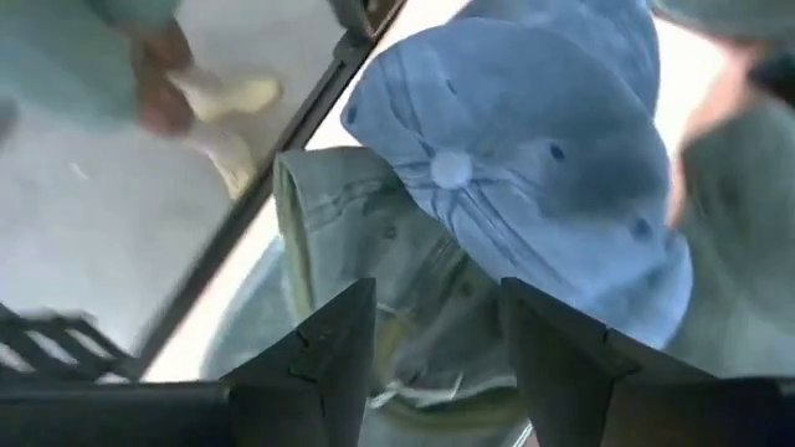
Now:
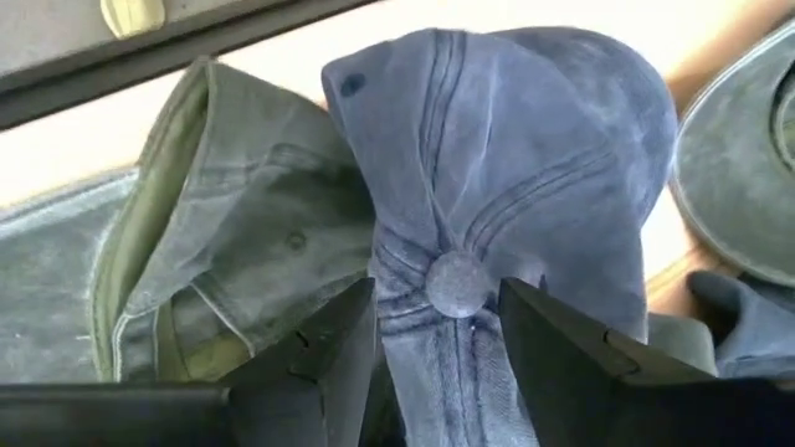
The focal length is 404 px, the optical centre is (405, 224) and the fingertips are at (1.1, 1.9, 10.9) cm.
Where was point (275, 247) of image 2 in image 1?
[381, 242]
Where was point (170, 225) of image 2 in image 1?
[310, 254]
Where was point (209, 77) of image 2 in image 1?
[285, 163]
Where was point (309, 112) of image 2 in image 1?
[354, 152]
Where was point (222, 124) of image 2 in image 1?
[306, 183]
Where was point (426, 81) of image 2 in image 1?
[383, 83]
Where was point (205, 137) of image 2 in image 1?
[299, 193]
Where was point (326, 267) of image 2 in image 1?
[417, 241]
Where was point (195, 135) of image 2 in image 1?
[296, 198]
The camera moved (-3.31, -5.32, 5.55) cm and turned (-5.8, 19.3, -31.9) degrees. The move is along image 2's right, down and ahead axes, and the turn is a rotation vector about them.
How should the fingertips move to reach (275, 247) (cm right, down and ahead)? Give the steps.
Match in image 1: (381, 242)
Lens distortion: small
Without the rotation = (381, 242) rotated by (5.8, -19.3, 31.9) degrees = (248, 146)
Disparity in y = 146 - 247 = -101 px
Pixels from centre = 146 - 224 = -78 px
Depth = (focal length * move down - pixels from centre * move ahead) / disparity = (404 * (-5.32) - (-78) * 5.55) / (-101) = (-2149.28 - (-432.9)) / (-101) = -1716.38 / (-101) = 17.0 cm
Right of the camera = (x - centre x) * depth / focal length = (275 - 405) * 17.0 / 404 = -5.5 cm
Down from the camera = (y - centre y) * depth / focal length = (247 - 224) * 17.0 / 404 = 1.0 cm
From the fingertips = (right, down, depth) - fingertips = (-5.5, 1.0, 17.0) - (1.1, 1.9, 10.9) = (-6.6, -0.9, 6.1) cm
Is that point where the fingertips would close? no
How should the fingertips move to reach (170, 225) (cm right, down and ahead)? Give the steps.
Match in image 1: (310, 254)
Lens distortion: small
Without the rotation = (310, 254) rotated by (5.8, -19.3, 31.9) degrees = (164, 112)
Disparity in y = 112 - 225 = -113 px
Pixels from centre = 112 - 224 = -112 px
Depth = (focal length * move down - pixels from centre * move ahead) / disparity = (404 * (-5.32) - (-112) * 5.55) / (-113) = (-2149.28 - (-621.6)) / (-113) = -1527.68 / (-113) = 13.5 cm
Right of the camera = (x - centre x) * depth / focal length = (170 - 405) * 13.5 / 404 = -7.9 cm
Down from the camera = (y - centre y) * depth / focal length = (225 - 224) * 13.5 / 404 = 0.0 cm
From the fingertips = (right, down, depth) - fingertips = (-7.9, 0.0, 13.5) - (1.1, 1.9, 10.9) = (-9.0, -1.9, 2.6) cm
Is that point where the fingertips would close? no
